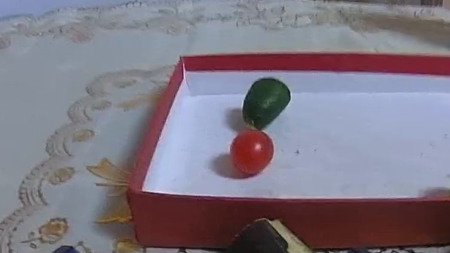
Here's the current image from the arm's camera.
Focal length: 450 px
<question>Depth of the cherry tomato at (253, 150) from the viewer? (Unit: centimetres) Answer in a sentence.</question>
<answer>From where the picture was taken, the cherry tomato at (253, 150) is about 25.8 cm away.</answer>
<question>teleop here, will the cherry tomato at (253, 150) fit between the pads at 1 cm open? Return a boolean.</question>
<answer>False</answer>
